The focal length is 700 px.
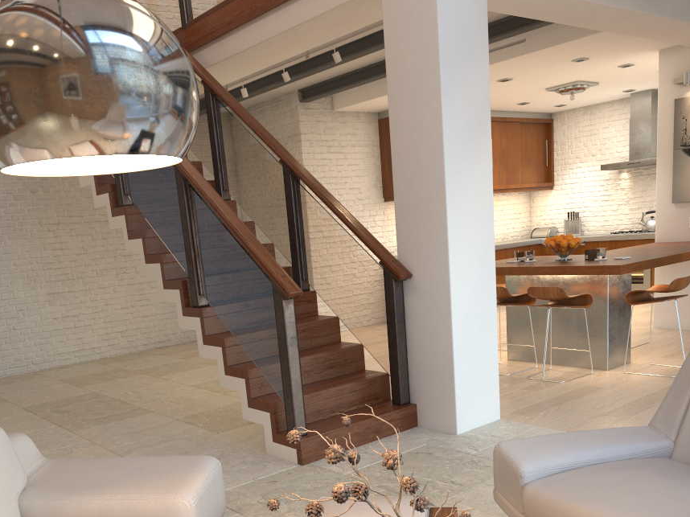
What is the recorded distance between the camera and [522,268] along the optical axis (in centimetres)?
603

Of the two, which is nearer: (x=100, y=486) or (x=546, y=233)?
(x=100, y=486)

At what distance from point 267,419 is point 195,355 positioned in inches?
172

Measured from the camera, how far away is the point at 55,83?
0.87 m

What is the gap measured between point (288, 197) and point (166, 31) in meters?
4.45

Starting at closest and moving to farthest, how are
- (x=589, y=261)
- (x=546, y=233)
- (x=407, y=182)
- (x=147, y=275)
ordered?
(x=407, y=182)
(x=147, y=275)
(x=589, y=261)
(x=546, y=233)

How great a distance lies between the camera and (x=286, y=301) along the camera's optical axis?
13.4 ft

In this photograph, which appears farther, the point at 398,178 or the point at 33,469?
the point at 398,178

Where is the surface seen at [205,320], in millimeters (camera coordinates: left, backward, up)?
(959, -4797, -421)

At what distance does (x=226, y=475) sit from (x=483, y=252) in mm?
2147

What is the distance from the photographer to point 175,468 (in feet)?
8.64

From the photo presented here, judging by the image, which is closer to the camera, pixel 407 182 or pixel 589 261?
pixel 407 182

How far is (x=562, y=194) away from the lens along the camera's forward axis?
38.3ft

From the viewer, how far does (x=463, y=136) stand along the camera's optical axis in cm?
448

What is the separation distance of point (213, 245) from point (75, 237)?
4.75 m

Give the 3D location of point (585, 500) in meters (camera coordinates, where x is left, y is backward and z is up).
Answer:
(-0.80, -2.24, -0.79)

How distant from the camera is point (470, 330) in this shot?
453 cm

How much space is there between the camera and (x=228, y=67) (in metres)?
6.75

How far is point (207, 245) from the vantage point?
4717 mm

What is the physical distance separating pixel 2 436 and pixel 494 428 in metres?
3.04

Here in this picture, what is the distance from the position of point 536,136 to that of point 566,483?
979cm

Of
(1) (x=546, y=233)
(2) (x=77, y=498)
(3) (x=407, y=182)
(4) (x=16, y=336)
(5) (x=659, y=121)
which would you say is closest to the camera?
(2) (x=77, y=498)

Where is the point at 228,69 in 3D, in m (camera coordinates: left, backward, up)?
(1.07, -6.81, 1.69)
